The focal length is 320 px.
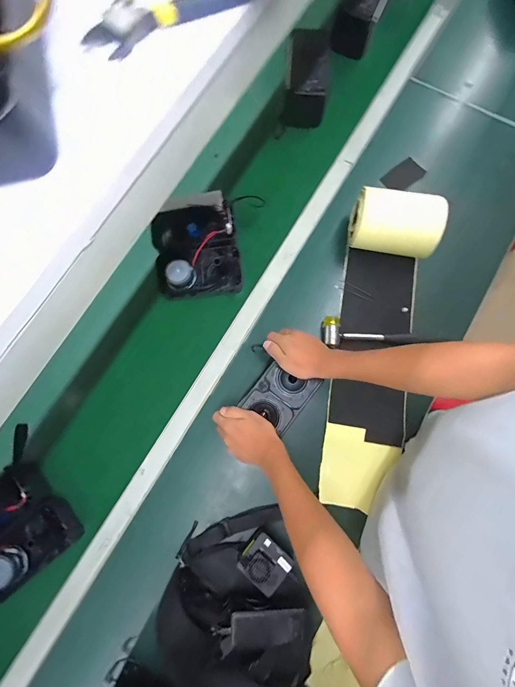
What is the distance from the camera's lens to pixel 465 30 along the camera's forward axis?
2.777 feet

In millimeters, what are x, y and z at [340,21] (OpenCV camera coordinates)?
(186, -719, 714)

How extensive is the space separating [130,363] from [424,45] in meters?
1.229

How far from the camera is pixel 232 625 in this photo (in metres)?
0.531

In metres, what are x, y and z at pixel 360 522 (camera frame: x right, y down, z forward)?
(0.193, 0.335, 0.598)

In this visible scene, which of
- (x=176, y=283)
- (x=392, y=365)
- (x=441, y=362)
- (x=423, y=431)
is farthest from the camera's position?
(x=176, y=283)

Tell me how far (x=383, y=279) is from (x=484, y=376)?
360 millimetres

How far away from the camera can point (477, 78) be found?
929 millimetres

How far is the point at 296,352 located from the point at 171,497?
385mm

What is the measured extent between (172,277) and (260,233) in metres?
0.356

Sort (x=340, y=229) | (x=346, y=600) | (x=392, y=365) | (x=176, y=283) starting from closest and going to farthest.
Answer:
(x=346, y=600) < (x=392, y=365) < (x=176, y=283) < (x=340, y=229)

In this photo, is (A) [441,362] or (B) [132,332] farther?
(B) [132,332]

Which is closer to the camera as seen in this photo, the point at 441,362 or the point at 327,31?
the point at 441,362

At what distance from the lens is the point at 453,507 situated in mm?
300

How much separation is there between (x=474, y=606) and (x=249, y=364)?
51.2 centimetres

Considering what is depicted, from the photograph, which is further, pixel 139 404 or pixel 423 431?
pixel 139 404

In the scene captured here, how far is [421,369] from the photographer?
1.365ft

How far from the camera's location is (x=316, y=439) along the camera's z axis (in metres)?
0.651

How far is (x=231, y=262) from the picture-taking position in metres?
0.688

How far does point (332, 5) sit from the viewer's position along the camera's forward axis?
674 mm

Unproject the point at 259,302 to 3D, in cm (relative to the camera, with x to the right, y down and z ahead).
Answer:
(0.4, -9.0, 70.2)

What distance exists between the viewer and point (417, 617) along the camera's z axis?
0.253m

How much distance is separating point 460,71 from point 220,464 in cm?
122.8
